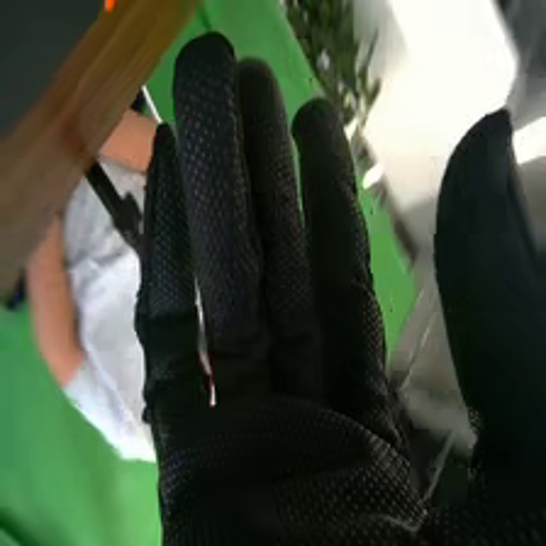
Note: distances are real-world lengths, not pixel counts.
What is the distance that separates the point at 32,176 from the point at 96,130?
8.2 cm

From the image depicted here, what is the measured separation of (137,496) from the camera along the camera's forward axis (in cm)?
103.0

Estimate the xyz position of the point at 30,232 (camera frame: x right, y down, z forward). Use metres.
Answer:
(-0.306, -0.027, 0.341)

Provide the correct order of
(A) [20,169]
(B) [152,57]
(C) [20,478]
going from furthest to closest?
(C) [20,478] → (B) [152,57] → (A) [20,169]

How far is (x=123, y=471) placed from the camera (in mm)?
1012

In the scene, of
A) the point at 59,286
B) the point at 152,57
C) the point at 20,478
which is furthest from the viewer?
the point at 20,478

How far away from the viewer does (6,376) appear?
89.7 centimetres

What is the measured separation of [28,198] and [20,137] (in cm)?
6.6

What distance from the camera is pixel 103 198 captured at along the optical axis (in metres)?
0.390

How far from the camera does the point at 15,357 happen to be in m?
0.905

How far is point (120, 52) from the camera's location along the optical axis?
31.9 centimetres

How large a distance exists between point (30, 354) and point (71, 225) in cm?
48.6

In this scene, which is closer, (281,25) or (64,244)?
(64,244)

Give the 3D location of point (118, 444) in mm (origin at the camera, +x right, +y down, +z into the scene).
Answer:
(-422, 262, 731)

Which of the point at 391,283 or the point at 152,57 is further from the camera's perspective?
the point at 391,283

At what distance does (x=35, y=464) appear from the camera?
92.7cm

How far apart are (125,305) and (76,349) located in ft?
0.392

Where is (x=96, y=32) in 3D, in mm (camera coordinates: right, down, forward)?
(-178, -133, 271)

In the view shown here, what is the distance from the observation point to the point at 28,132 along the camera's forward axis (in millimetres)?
257

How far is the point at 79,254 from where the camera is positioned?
661mm

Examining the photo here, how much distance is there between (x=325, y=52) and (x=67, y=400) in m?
2.224

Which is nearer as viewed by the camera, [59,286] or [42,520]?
[59,286]

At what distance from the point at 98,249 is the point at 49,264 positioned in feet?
0.317
